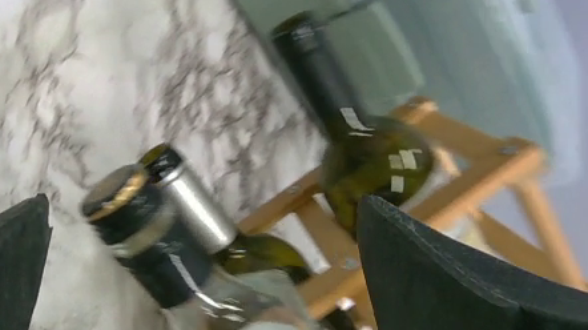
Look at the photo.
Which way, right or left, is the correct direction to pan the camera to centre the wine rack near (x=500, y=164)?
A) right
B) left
A
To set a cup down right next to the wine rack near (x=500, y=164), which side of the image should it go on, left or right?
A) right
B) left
A
